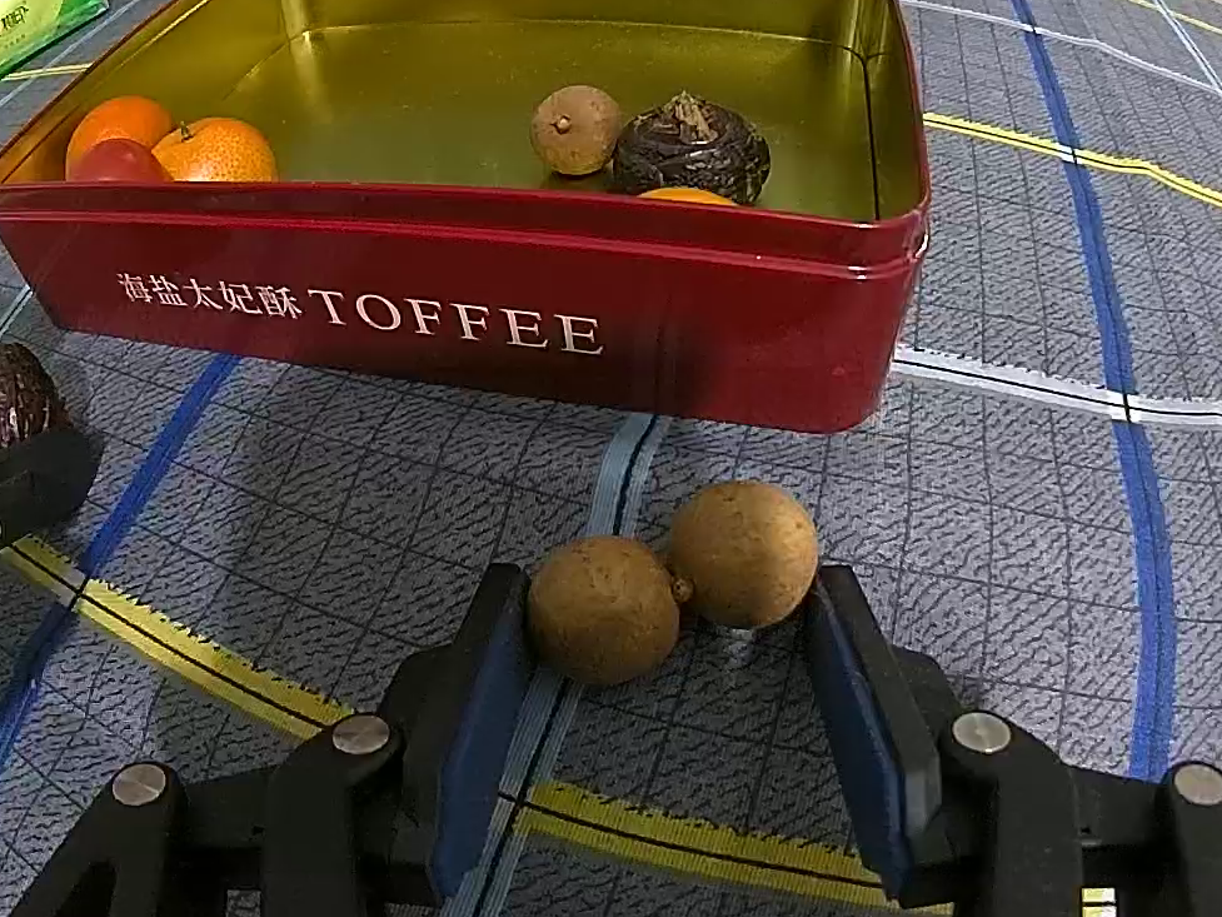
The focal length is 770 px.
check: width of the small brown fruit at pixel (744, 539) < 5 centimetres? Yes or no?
Yes
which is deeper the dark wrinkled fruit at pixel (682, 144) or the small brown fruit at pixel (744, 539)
The dark wrinkled fruit
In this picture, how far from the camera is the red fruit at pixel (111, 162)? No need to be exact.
14 centimetres
